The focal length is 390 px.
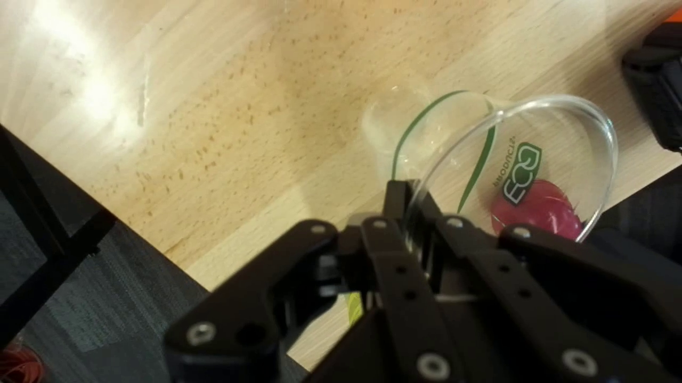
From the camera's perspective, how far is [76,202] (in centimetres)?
120.7

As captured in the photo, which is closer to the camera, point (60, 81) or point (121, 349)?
point (60, 81)

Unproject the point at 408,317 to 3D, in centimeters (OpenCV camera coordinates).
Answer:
(1.3, 2.5, 7.8)

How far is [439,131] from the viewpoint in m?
0.246

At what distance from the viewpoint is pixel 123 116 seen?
0.250 meters

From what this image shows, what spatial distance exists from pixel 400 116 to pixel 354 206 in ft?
0.228

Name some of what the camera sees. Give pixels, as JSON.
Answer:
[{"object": "clear cup", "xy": [482, 152]}, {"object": "red toy vegetable", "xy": [535, 210]}]

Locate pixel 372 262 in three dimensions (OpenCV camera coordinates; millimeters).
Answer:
(8, 18, 100)

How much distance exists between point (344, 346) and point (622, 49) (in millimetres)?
265

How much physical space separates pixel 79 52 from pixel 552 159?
0.296 m

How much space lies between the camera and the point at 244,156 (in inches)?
10.25

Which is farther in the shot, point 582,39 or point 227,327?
point 582,39

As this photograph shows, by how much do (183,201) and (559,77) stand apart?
261mm

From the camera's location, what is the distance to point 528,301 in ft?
0.276

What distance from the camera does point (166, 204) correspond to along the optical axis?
272 mm

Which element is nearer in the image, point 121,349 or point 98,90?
point 98,90

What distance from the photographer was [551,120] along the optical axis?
238mm

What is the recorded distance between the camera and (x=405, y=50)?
238mm
